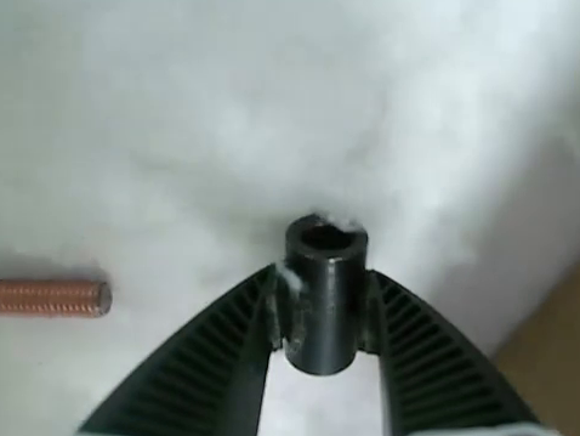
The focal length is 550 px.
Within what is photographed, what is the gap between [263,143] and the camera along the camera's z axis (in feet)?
0.320

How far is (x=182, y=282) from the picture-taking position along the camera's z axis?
0.119 m

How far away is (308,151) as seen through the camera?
97 millimetres

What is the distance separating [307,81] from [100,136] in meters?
0.040

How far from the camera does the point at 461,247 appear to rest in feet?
0.336

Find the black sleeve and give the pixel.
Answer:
(327, 317)

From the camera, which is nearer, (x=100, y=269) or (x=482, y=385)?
(x=482, y=385)

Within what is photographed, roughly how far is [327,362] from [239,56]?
6.7cm

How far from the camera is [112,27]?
91 millimetres

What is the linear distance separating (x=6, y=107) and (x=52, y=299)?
0.144 feet

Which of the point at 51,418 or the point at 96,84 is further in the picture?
the point at 51,418

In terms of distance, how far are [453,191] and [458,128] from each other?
12mm

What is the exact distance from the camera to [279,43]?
0.286ft

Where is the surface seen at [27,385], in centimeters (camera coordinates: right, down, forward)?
(-6.7, 4.3, 14.9)

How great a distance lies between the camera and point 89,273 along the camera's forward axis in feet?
0.403

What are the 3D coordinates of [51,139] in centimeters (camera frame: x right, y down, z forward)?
(-4.3, -1.5, 10.5)

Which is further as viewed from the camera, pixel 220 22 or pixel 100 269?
pixel 100 269

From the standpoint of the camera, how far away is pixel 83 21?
0.091 m
